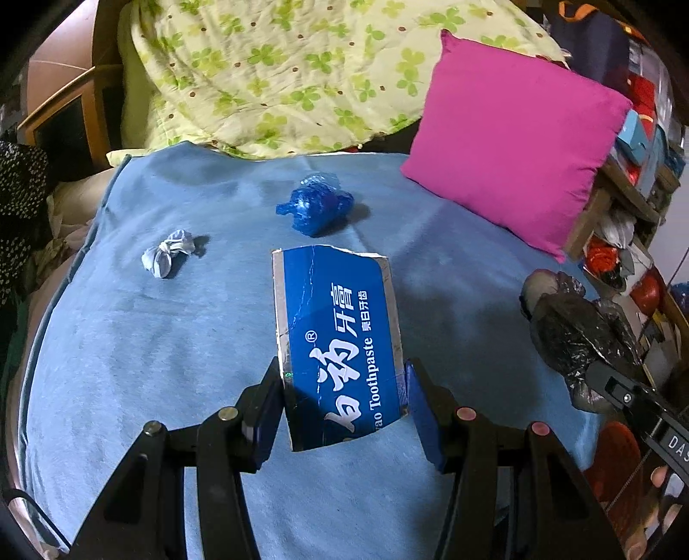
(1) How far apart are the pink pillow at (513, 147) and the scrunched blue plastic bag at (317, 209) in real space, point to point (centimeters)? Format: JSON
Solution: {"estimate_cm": 33.7}
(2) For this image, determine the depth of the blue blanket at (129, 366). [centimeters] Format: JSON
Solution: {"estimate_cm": 19.7}
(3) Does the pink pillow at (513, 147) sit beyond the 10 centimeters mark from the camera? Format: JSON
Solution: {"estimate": true}
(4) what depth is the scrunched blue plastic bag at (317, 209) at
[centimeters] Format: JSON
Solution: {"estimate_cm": 31.3}
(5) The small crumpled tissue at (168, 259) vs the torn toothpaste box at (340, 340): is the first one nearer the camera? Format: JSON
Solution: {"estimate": false}
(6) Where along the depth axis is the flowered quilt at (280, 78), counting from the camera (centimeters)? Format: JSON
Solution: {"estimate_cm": 63.5}
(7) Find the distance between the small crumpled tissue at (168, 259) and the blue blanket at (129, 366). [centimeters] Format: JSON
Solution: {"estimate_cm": 15.2}
